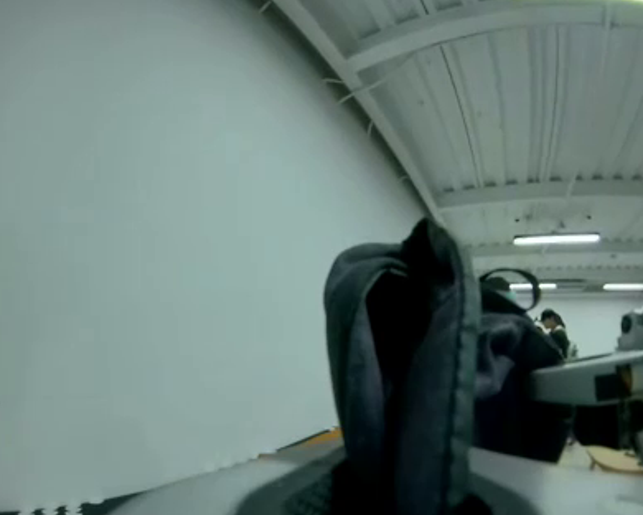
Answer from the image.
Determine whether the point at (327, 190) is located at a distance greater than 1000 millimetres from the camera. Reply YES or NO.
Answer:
YES
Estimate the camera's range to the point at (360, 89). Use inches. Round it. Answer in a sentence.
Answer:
The range from the camera to the point at (360, 89) is 67 inches.
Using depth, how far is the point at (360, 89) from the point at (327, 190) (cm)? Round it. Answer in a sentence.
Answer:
The real-world distance between the point at (360, 89) and the point at (327, 190) is approximately 82 centimetres.
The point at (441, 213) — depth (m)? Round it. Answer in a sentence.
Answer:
The point at (441, 213) sits 3.35 metres from the camera.
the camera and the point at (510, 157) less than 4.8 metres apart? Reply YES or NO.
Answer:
YES
